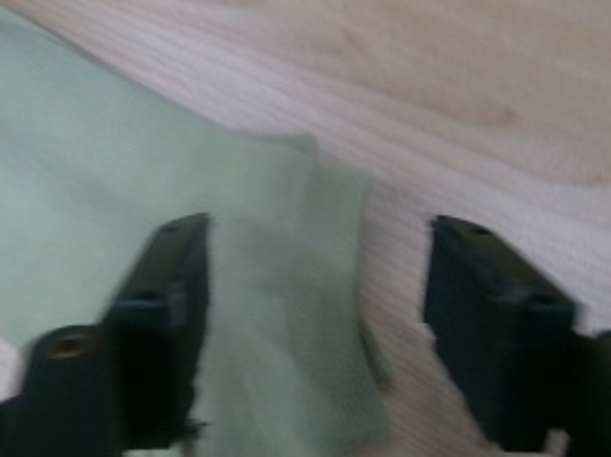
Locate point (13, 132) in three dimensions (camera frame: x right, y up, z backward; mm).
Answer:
(-84, 28, -143)

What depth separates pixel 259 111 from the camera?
6.03 inches

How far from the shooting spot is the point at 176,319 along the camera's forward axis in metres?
0.070

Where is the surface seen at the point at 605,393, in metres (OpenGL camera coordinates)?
(0.036, -0.020, -0.065)

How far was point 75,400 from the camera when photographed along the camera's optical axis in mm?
56

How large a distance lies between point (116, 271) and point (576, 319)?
0.109 meters

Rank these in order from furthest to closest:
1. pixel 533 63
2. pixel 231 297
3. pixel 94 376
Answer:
pixel 533 63
pixel 231 297
pixel 94 376

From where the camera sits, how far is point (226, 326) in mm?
137

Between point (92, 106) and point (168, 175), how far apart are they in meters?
0.032

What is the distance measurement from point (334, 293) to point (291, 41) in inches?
3.06

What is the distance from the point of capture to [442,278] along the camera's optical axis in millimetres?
93

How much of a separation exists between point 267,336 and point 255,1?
10.3 cm

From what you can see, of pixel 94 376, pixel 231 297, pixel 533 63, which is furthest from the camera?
pixel 533 63

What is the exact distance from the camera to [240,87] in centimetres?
15.5

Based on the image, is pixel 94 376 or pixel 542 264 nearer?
pixel 94 376

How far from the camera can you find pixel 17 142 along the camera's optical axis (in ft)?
0.470

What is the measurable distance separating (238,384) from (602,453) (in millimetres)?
90

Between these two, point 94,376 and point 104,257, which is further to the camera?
point 104,257

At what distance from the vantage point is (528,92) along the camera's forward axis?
15.7 cm

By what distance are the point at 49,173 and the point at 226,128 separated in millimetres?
52

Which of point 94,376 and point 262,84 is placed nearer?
point 94,376

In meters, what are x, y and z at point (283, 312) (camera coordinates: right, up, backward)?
(-0.006, -0.022, -0.137)

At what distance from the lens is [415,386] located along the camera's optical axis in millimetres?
136
